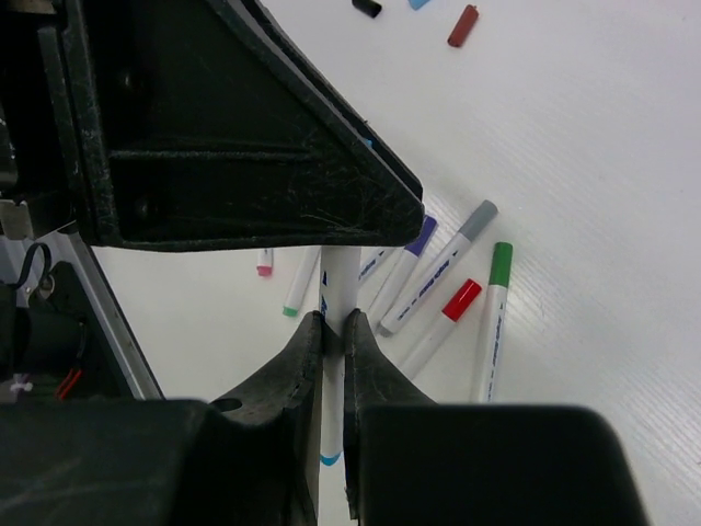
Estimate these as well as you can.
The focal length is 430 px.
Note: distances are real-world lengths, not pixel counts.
(1) Can you measure pixel column 244, row 281 to pixel column 414, row 164?
Solution: The distance is about 17.6 centimetres.
(2) What's the camera depth reading for pixel column 244, row 281?
Solution: 38.1 centimetres from the camera.
(3) Pixel column 414, row 164 or pixel column 36, row 247, which one's closer?
Solution: Pixel column 414, row 164 is the nearer one.
(4) Which is the more faraway one, pixel column 297, row 296 or pixel column 102, row 351?
Solution: Pixel column 102, row 351 lies farther out.
(5) Give me the depth of pixel column 100, row 196.
Solution: It's 10.0 centimetres away.
